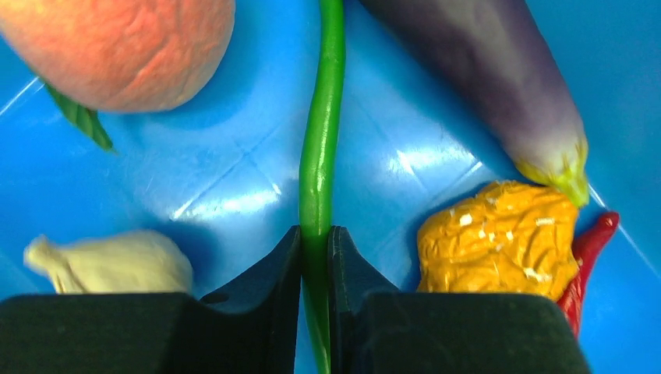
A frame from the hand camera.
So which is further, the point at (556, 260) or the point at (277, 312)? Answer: The point at (556, 260).
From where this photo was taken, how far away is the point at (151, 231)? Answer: 14.3 centimeters.
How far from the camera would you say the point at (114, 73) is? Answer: 10.0 centimeters.
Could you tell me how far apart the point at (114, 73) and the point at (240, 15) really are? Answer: 7.0 centimeters.
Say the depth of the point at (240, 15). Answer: 15.0 centimeters.
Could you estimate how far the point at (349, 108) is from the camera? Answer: 15.5 centimeters.
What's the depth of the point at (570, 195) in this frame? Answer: 14.7 centimeters.
